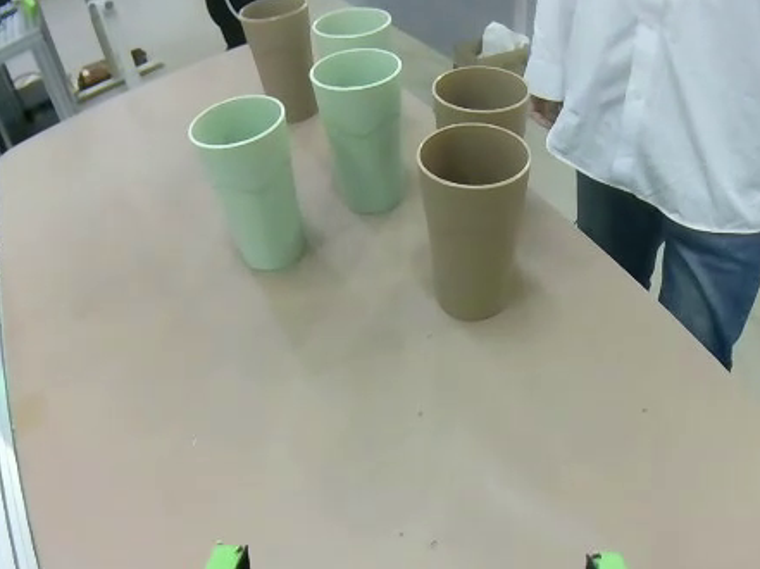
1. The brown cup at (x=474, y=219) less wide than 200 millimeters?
Yes
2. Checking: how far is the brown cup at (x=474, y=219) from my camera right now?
Around 448 millimeters
